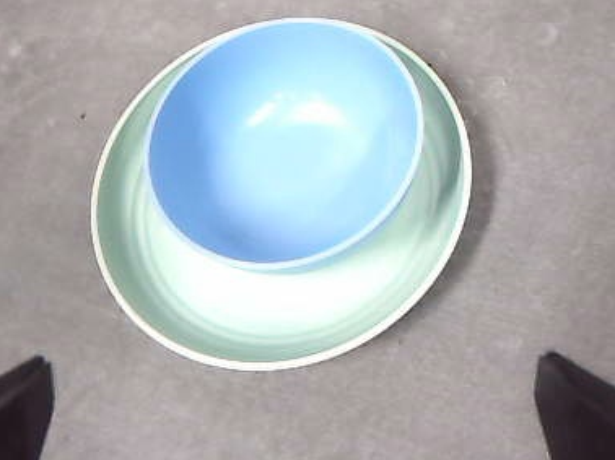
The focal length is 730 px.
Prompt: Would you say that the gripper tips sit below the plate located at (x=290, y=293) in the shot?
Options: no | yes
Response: yes

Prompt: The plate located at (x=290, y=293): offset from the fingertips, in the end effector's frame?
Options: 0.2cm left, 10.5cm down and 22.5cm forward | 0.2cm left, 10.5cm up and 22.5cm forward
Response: 0.2cm left, 10.5cm down and 22.5cm forward

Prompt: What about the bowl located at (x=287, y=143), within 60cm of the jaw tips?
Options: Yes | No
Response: Yes

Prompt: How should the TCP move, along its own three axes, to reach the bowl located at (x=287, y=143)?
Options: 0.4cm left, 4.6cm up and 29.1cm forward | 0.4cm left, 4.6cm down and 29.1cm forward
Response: 0.4cm left, 4.6cm down and 29.1cm forward

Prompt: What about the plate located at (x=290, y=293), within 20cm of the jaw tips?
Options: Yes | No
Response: No

